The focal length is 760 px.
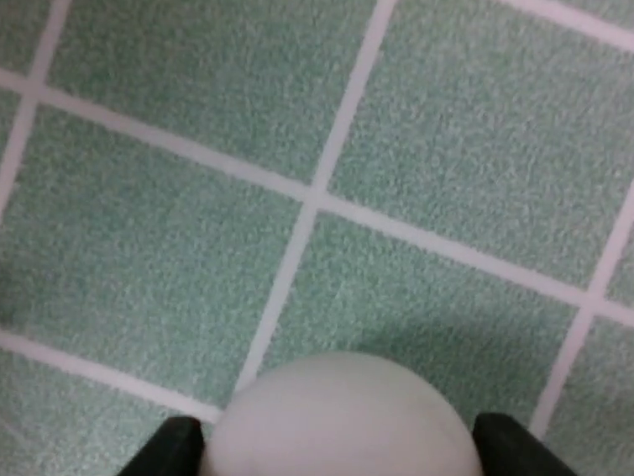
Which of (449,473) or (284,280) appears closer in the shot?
(449,473)

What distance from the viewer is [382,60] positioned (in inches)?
4.77

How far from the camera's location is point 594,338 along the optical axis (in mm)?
122

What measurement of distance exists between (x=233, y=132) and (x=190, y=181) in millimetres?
10

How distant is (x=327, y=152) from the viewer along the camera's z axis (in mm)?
122

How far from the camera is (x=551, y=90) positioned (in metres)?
0.121

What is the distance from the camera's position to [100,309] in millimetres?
122

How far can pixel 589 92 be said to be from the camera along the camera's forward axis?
121mm

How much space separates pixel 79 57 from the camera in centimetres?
12.2

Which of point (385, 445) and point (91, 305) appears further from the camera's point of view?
point (91, 305)

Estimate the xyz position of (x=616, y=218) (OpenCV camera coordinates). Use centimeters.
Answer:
(4.7, -0.3, 12.1)

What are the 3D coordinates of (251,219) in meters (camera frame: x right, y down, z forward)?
(-0.010, -0.003, 0.122)

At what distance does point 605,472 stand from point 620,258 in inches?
1.36

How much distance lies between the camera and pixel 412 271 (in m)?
0.122

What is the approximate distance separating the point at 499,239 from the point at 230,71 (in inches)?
1.97

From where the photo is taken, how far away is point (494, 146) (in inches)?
4.78

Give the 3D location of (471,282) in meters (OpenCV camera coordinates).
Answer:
(0.025, 0.007, 0.122)

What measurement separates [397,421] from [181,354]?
4.3 cm
